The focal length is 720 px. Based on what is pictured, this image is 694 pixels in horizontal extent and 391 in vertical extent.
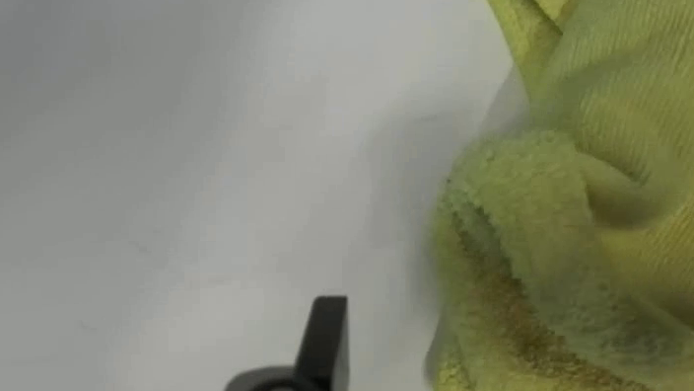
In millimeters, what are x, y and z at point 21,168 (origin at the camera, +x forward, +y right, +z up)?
(262, -112, 9)

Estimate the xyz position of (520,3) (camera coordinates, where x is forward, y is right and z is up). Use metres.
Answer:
(0.236, 0.057, 0.063)

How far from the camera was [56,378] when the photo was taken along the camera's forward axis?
26.7 cm

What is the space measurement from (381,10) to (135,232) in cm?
11.5

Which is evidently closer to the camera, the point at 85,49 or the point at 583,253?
the point at 583,253

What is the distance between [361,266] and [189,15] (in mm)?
103

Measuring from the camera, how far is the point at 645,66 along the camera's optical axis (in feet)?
0.675

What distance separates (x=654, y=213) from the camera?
200 mm

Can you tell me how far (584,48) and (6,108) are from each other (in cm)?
19.4

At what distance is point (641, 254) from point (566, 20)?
7.9 cm

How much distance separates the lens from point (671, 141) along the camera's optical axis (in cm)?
20.1

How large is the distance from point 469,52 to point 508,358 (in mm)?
103

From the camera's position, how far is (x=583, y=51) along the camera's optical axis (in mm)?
220

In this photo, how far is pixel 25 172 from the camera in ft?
0.859

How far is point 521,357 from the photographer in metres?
0.208

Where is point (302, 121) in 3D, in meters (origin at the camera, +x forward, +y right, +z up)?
(0.251, -0.015, 0.025)

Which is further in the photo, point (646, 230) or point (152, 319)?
point (152, 319)

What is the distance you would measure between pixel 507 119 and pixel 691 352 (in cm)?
9.9

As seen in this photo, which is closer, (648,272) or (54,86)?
(648,272)

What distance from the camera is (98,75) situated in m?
0.256

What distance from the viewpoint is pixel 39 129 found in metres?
0.260
